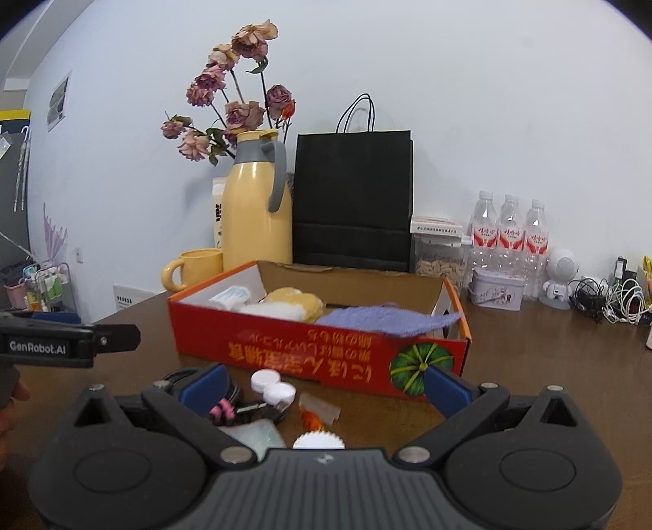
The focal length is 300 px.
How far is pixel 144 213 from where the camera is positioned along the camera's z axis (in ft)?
3.109

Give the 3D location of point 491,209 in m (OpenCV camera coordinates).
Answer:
(0.357, -0.184, 0.571)

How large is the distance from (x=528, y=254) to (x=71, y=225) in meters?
1.974

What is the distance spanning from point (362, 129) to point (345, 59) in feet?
0.677

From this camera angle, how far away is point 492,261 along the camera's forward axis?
578 mm

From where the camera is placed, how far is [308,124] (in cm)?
67.5

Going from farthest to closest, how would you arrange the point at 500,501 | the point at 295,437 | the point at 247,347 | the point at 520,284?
the point at 520,284 → the point at 247,347 → the point at 295,437 → the point at 500,501

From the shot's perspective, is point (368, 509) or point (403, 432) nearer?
point (368, 509)

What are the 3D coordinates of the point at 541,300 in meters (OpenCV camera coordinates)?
(0.485, 0.015, 0.561)

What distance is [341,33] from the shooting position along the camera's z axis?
22.24 inches

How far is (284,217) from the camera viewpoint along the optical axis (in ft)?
1.781

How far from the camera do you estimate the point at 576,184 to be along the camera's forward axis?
1.615ft

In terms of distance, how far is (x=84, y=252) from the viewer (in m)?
1.188

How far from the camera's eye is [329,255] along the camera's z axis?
2.091 ft

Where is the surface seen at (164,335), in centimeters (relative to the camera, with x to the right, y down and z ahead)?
(-23.5, 6.0, 39.0)

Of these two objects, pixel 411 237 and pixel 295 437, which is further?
pixel 411 237

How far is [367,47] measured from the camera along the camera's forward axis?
0.561 meters

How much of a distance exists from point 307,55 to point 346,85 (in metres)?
0.153

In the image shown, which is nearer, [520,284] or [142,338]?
[142,338]

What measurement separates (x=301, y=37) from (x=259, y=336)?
2.610 ft

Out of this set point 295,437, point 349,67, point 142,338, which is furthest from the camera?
point 349,67

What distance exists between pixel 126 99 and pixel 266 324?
1263mm

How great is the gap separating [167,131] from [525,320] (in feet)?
2.948
